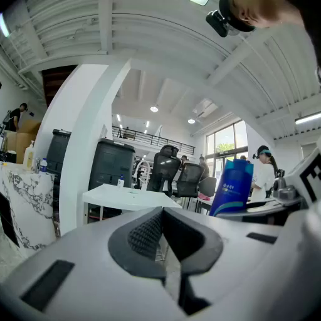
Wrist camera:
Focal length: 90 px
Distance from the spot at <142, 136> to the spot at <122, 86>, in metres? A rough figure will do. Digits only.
3.7
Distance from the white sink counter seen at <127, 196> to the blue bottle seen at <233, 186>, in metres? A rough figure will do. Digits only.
0.8
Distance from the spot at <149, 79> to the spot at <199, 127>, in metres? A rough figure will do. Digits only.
5.0
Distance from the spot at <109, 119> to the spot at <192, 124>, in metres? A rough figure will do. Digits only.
6.3
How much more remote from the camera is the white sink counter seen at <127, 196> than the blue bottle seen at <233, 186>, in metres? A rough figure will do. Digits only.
0.6
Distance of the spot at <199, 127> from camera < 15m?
Yep.
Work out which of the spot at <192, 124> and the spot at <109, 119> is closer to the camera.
spot at <109, 119>
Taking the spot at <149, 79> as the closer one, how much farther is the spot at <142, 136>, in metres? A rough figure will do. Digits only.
2.5
